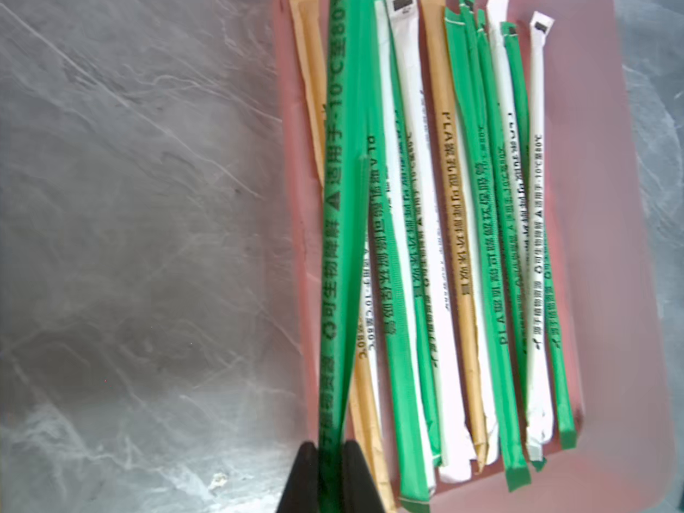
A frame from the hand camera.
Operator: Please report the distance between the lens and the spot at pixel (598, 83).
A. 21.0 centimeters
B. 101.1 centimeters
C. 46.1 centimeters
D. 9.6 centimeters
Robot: A.
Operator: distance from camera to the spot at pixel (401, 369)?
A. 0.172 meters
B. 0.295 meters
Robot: A.
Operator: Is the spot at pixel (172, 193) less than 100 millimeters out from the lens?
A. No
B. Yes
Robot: A.
